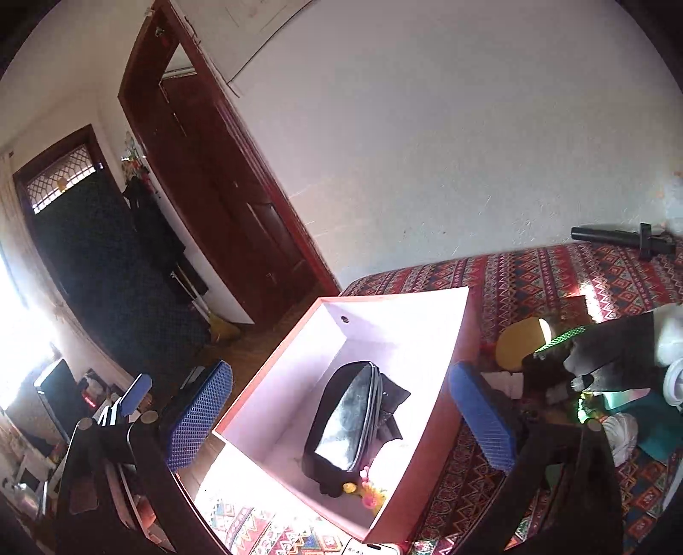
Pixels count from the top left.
Query: How far away from the viewer does the box near (406, 316) sit?
Result: 0.427 m
Query: Locate the red patterned cloth with one point.
Result: (554, 278)
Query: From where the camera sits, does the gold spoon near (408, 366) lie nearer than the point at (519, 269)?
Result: No gold spoon in this image
